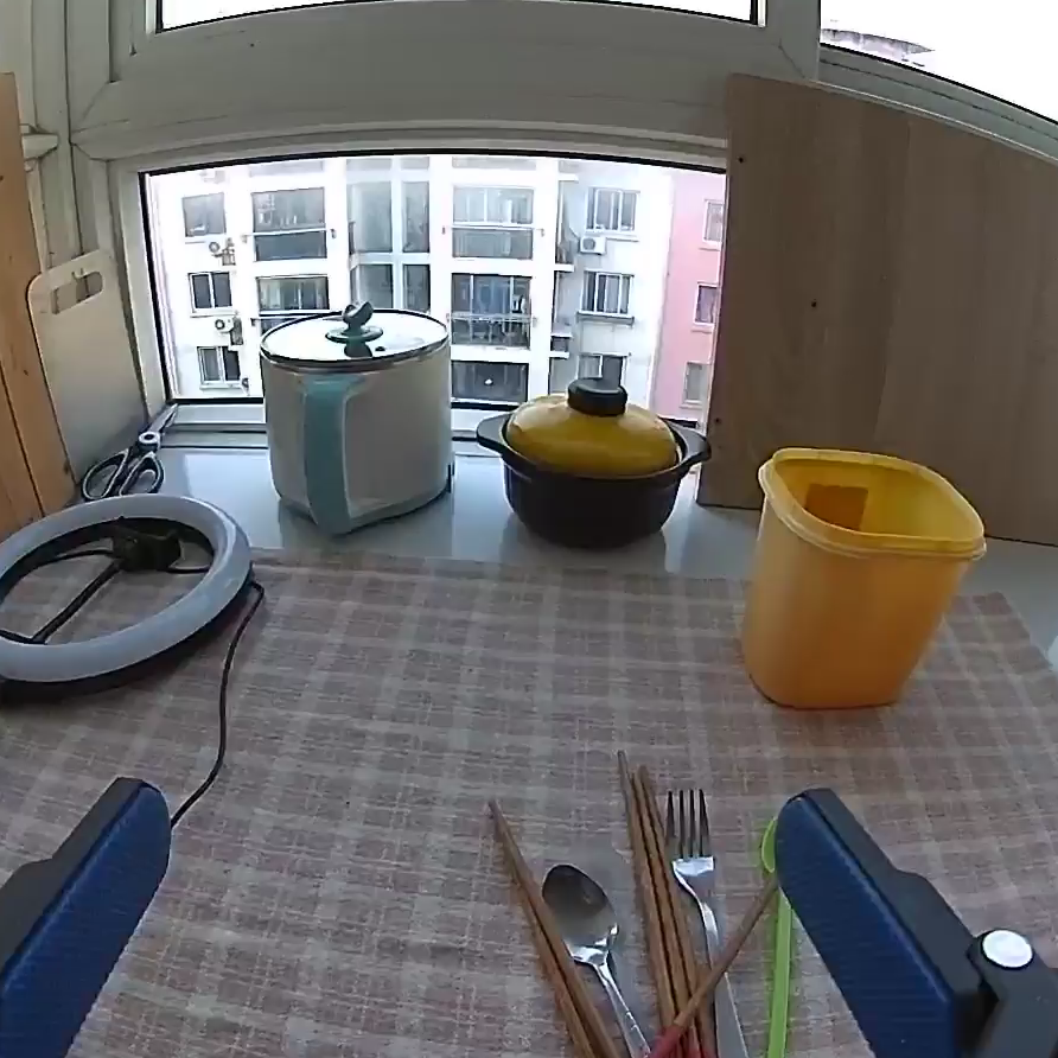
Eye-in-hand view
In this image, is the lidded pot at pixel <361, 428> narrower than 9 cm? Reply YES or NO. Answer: NO
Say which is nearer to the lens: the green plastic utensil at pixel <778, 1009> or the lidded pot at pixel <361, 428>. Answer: the green plastic utensil
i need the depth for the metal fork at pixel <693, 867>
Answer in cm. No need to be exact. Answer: 35 cm
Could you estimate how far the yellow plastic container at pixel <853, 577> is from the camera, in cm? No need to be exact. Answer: 37 cm
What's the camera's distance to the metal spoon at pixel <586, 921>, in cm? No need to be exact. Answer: 33 cm
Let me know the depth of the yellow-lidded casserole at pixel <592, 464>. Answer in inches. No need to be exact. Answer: 22 in
